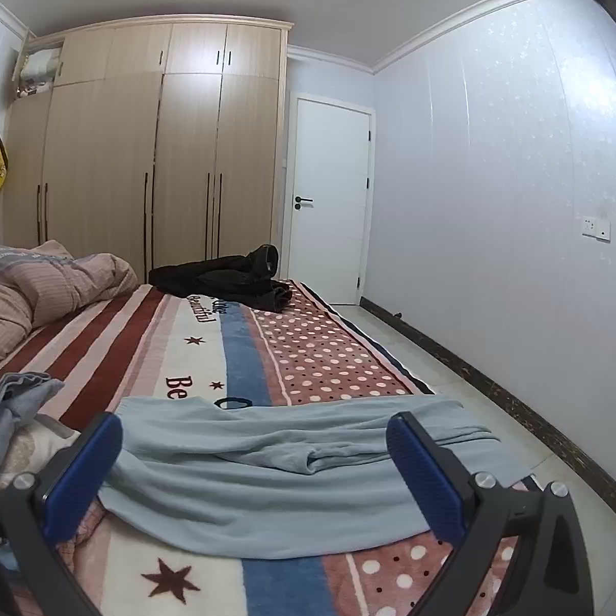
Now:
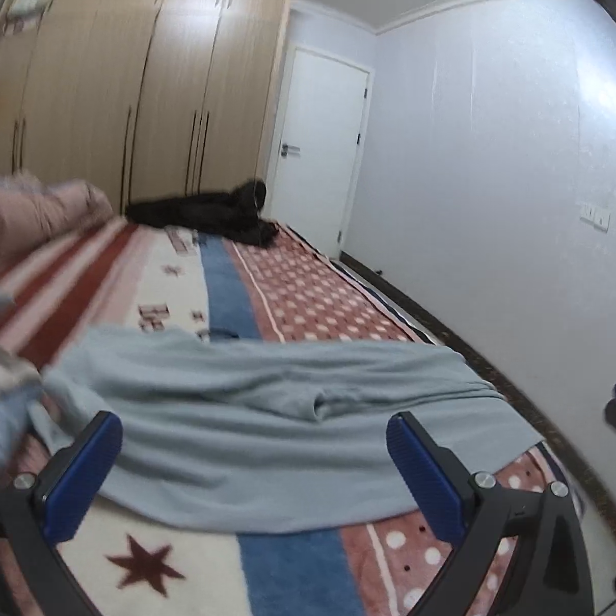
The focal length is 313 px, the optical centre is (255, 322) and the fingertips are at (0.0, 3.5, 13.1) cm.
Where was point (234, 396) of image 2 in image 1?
[243, 455]
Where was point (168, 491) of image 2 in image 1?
[189, 527]
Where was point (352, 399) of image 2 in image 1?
[342, 454]
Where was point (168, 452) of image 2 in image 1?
[189, 499]
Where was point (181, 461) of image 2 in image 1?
[199, 505]
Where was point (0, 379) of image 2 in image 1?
[58, 445]
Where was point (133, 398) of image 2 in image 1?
[162, 458]
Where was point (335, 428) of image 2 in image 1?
[325, 478]
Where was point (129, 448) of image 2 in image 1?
[159, 496]
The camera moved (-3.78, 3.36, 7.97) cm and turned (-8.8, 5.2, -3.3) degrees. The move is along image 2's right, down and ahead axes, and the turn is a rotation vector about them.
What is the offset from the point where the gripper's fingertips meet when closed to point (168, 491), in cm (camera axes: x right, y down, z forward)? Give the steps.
In image 1: (189, 527)
Lens distortion: too large to triangulate
Estimated depth ≈ 23.0 cm
Right of the camera ≈ -7.4 cm
Down from the camera ≈ 14.3 cm
From the fingertips = (right, down, depth) - fingertips = (-7.4, 14.3, 23.0) - (0.0, 3.5, 13.1) = (-7.4, 10.8, 9.9) cm
Between the fingers? no
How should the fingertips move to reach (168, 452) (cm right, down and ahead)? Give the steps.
In image 1: (189, 499)
Lens distortion: too large to triangulate
Estimated depth ≈ 24.4 cm
Right of the camera ≈ -7.4 cm
Down from the camera ≈ 11.2 cm
From the fingertips = (right, down, depth) - fingertips = (-7.4, 11.2, 24.4) - (0.0, 3.5, 13.1) = (-7.4, 7.7, 11.3) cm
Between the fingers? no
